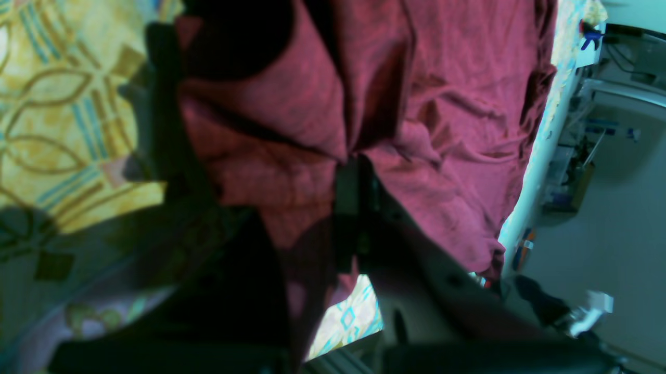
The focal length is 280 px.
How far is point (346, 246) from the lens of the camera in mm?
96

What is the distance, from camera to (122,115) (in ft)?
0.232

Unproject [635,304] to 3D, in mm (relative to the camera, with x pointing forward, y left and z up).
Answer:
(1486, -1594, -613)

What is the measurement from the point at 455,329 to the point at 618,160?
2156 millimetres

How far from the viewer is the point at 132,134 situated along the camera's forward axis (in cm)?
7.3

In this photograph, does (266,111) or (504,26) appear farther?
(504,26)

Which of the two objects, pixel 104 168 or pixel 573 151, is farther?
pixel 573 151

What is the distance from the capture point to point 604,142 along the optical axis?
5.187ft

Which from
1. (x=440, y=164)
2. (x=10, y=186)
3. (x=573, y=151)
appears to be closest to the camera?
(x=10, y=186)

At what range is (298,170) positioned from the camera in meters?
0.092

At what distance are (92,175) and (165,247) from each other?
0.095 ft

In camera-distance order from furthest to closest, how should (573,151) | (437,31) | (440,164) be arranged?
1. (573,151)
2. (440,164)
3. (437,31)

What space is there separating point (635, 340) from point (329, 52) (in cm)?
227.1

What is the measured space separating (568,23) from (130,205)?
2.551ft

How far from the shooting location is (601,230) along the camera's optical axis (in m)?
1.588

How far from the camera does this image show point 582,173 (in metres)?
1.379

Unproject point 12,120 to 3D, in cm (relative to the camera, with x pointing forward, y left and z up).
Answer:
(5.7, 6.7, 1.4)

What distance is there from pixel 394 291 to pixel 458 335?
0.029m

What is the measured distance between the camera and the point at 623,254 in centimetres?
153.1

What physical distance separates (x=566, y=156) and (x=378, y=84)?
1482 mm

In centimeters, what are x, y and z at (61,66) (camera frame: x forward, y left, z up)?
(6.0, 6.0, 2.7)

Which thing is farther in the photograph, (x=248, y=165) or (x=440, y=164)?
(x=440, y=164)

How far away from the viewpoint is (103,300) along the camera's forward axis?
0.257ft
